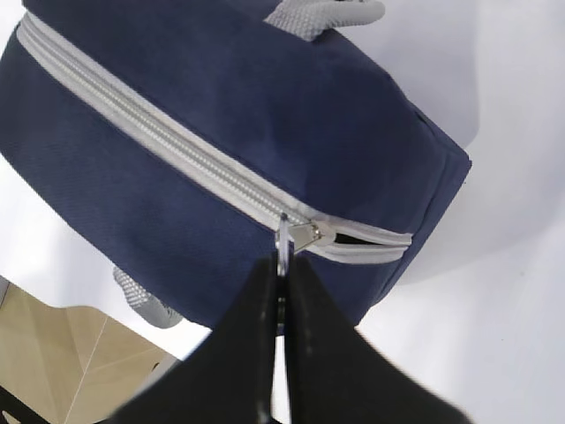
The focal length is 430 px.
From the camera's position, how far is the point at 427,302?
0.35 m

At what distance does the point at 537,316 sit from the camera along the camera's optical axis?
1.066 feet

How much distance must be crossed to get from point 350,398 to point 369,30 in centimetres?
36.1

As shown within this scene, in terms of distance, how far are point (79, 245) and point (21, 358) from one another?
1.32 meters

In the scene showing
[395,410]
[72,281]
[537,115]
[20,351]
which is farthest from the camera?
[20,351]

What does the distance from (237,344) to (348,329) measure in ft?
0.07

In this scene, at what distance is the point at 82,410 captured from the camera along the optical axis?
4.551 feet

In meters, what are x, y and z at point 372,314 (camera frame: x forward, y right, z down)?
(0.361, 0.073, 0.098)

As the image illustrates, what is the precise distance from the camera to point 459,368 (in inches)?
13.33

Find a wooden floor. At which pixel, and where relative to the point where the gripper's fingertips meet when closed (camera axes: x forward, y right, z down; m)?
(63, 352), offset (1.289, -0.714, 0.482)

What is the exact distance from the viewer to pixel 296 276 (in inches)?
4.08

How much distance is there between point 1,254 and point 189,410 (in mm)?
516

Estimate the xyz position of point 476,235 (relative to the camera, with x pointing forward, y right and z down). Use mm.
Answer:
(341, 150, 31)

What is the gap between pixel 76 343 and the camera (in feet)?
4.57

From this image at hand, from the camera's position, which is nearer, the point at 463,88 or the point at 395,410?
the point at 395,410

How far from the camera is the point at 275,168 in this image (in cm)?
16.1

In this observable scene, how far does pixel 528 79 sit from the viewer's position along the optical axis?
0.34m

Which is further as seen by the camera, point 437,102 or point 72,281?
point 72,281
